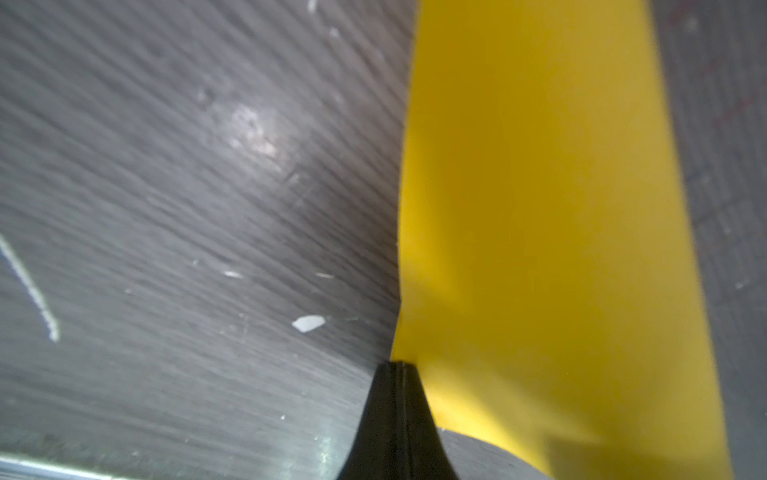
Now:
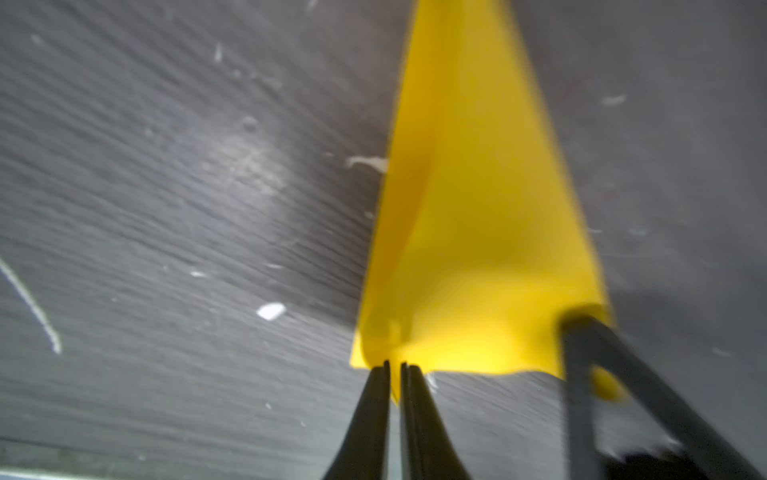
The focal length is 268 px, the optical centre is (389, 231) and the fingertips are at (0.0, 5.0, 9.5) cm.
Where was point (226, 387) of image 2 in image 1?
[240, 395]
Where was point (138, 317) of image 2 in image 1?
[154, 313]
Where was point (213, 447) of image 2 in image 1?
[214, 451]
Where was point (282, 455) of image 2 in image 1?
[286, 465]
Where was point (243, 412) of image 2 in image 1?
[254, 421]
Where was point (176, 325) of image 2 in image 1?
[196, 327]
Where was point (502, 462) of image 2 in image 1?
out of view
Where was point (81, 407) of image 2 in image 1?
[75, 399]
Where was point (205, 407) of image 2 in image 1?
[214, 412]
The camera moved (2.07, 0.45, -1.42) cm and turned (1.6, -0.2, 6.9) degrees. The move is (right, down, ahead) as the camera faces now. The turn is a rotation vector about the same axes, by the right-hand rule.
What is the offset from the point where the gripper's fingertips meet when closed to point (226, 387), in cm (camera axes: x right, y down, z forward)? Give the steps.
In image 1: (240, 395)
Lens distortion: small
With the camera's turn undone = (240, 395) rotated by (-1.6, 0.2, -6.9) degrees = (260, 422)
Parallax in y = 422 - 387 = 35 px
Pixels from centre = 422 - 231 = 191 px
Depth = (focal length * move down - pixels from centre * move ahead) / parallax = (268 * 0.45 - 191 * (-1.42)) / 35 = (120.6 - (-271.22)) / 35 = 391.82 / 35 = 11.2 cm
Right of the camera: about -6.9 cm
Down from the camera: about 6.1 cm
Offset = (right, down, depth) - fingertips = (-6.9, 6.1, 11.2) - (0.0, 5.0, 9.5) = (-6.9, 1.1, 1.7) cm
Would the fingertips close on that exact spot? no
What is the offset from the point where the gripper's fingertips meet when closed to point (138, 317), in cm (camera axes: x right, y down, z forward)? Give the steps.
In image 1: (154, 313)
Lens distortion: small
With the camera's turn undone = (154, 313) rotated by (-1.6, 0.2, -6.9) degrees = (165, 349)
Parallax in y = 349 - 317 = 32 px
Pixels from centre = 349 - 231 = 118 px
Depth = (focal length * move down - pixels from centre * move ahead) / parallax = (268 * 0.45 - 118 * (-1.42)) / 32 = (120.6 - (-167.56)) / 32 = 288.16 / 32 = 9.0 cm
Right of the camera: about -8.5 cm
Down from the camera: about 2.7 cm
Offset = (right, down, depth) - fingertips = (-8.5, 2.7, 9.0) - (0.0, 5.0, 9.5) = (-8.5, -2.3, -0.5) cm
Would the fingertips close on that exact spot? no
